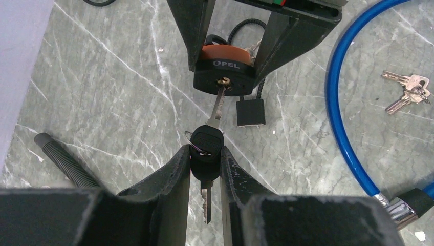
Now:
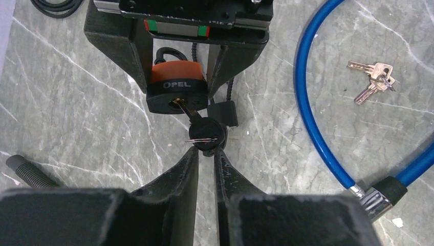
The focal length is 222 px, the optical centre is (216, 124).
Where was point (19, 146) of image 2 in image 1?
[46, 125]
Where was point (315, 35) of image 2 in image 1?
[352, 42]
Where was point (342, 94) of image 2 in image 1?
[373, 103]
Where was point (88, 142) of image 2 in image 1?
[114, 127]
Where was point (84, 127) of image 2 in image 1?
[111, 112]
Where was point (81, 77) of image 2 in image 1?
[114, 63]
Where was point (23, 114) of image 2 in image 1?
[53, 94]
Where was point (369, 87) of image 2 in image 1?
[403, 98]
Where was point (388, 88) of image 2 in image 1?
[423, 100]
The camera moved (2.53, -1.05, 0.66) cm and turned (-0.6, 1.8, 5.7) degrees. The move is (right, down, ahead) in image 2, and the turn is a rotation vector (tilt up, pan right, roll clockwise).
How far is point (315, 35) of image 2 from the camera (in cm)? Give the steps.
Match in image 1: (352, 42)
Lens distortion: small
With the camera's turn undone = (352, 42) rotated by (0.6, -1.8, -5.7) degrees = (334, 28)
Shift in x = 334 − 315 = 19 px
Pixels from centre = 334 − 216 = 118 px
Depth = (focal length × move right − pixels from centre × move ahead) ÷ shift = (222 × 2.53 − 118 × 0.66) ÷ 19 = (561.66 − 77.88) ÷ 19 = 483.78 ÷ 19 = 25.5 cm
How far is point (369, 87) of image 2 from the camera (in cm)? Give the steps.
Match in image 1: (403, 98)
Lens distortion: small
With the camera's turn undone = (403, 98) rotated by (0.6, -1.8, -5.7) degrees = (388, 79)
Shift in x = 388 − 369 = 19 px
Pixels from centre = 388 − 216 = 172 px
Depth = (focal length × move right − pixels from centre × move ahead) ÷ shift = (222 × 2.53 − 172 × 0.66) ÷ 19 = (561.66 − 113.52) ÷ 19 = 448.14 ÷ 19 = 23.6 cm
